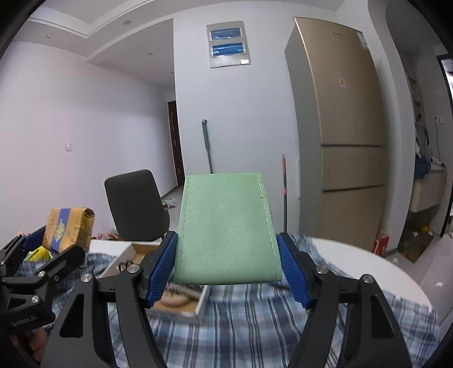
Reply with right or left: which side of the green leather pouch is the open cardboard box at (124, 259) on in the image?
left
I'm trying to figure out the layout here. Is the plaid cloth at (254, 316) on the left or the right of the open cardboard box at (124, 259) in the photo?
right
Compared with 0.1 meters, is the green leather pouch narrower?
yep
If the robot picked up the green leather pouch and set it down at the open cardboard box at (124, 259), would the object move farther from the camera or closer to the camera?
farther
